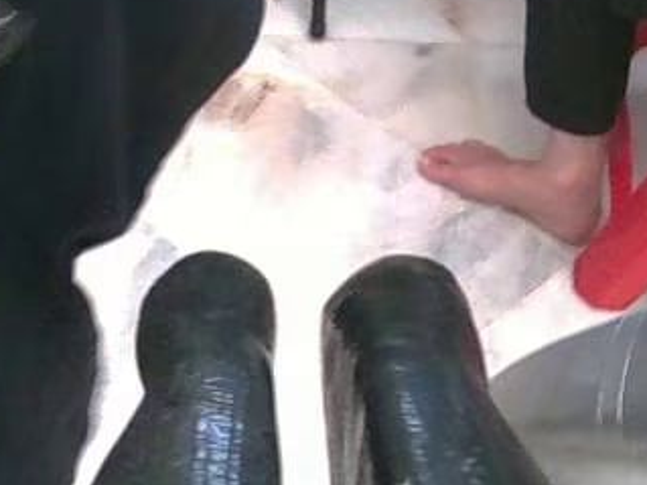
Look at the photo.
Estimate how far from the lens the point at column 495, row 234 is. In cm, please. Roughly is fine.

96 cm.

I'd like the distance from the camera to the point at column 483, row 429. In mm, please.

72 mm.

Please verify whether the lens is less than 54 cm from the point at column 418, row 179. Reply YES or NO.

NO.

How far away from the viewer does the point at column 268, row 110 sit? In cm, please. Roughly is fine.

102 cm.

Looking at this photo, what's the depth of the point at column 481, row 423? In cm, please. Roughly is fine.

7 cm.

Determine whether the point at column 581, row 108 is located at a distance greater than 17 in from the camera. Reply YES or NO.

YES.

